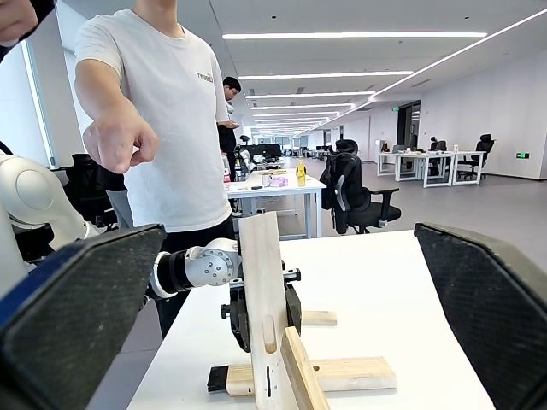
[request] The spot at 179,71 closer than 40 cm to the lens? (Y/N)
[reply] N.
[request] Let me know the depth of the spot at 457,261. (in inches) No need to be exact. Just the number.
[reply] 3
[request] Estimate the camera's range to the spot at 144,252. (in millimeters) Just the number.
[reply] 80
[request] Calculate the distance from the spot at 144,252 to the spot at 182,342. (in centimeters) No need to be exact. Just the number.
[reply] 43
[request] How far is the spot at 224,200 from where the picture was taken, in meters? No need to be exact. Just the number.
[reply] 0.90
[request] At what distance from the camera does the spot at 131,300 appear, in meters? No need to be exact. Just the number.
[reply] 0.07
